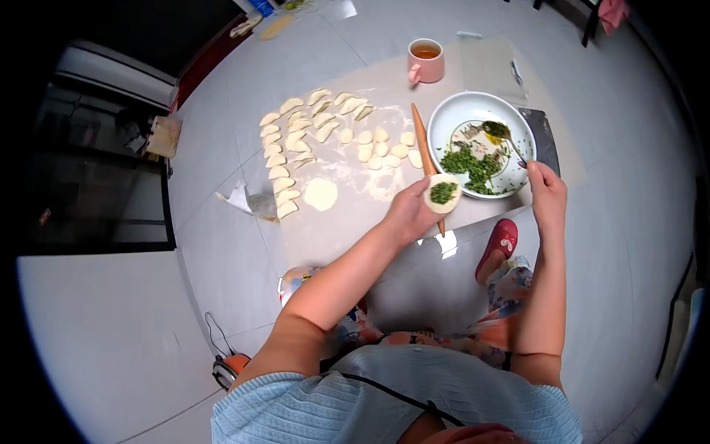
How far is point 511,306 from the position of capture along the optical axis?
14.89 inches

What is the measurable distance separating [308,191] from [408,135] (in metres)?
0.274

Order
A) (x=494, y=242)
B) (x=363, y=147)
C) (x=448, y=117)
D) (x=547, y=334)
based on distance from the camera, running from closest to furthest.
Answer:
1. (x=547, y=334)
2. (x=448, y=117)
3. (x=363, y=147)
4. (x=494, y=242)

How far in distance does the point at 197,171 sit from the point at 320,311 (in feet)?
4.721

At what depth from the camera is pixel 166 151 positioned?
1.117 metres

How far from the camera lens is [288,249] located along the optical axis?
0.559 m

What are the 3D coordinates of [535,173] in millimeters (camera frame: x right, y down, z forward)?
(253, -81, 260)

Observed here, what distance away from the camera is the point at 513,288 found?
0.458m

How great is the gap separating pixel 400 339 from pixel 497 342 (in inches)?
8.23

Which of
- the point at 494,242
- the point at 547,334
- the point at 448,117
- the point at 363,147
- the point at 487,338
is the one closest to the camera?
the point at 547,334

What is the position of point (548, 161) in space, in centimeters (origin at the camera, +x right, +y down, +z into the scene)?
(43.4, -15.7, 38.9)

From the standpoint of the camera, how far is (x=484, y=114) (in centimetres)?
43.2

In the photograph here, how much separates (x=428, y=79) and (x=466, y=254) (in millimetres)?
600

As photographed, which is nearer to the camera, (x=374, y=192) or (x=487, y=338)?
(x=487, y=338)

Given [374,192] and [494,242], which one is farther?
[494,242]

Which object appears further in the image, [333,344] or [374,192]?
[374,192]

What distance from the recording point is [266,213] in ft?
2.532

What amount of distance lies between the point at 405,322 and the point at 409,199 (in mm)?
624

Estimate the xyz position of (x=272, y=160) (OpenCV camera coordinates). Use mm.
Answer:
(-246, -185, 565)

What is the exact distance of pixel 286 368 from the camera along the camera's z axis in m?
0.212

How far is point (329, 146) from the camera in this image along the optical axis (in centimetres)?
54.2

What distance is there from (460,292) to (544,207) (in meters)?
0.594

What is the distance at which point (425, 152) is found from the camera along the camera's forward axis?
18.21 inches
